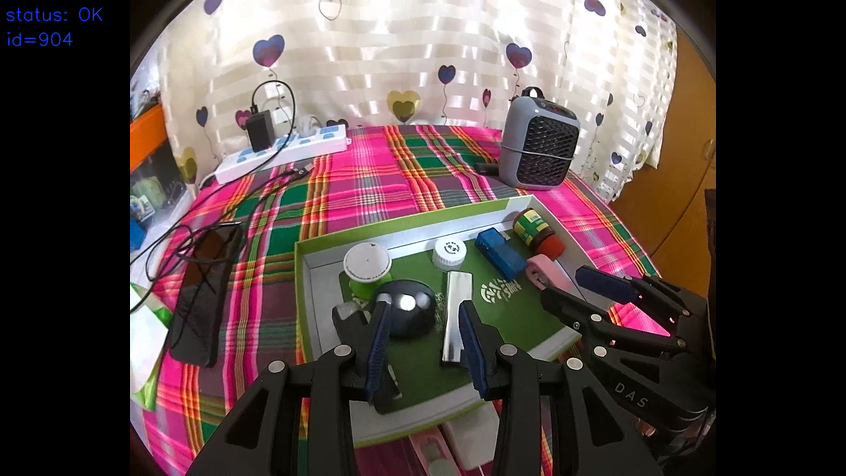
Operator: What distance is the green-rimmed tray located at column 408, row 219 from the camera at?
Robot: It's about 185 millimeters away.
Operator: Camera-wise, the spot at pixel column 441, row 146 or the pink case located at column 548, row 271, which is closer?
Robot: I'd say the pink case located at column 548, row 271.
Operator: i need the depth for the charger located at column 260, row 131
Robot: 264 millimeters, roughly.
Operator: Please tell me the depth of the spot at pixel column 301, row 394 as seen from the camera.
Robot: Roughly 62 millimeters.
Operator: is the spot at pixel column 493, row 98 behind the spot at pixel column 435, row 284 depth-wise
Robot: yes
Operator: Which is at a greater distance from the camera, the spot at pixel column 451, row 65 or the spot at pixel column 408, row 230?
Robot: Farther: the spot at pixel column 451, row 65
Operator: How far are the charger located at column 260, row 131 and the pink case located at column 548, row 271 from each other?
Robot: About 441 millimeters apart.
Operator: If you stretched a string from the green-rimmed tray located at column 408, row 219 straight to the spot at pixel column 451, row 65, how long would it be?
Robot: 383 millimeters or so.
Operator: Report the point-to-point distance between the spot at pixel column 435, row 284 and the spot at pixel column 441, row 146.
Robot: They're about 283 millimeters apart.
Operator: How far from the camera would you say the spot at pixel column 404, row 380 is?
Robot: It's 131 millimeters away.
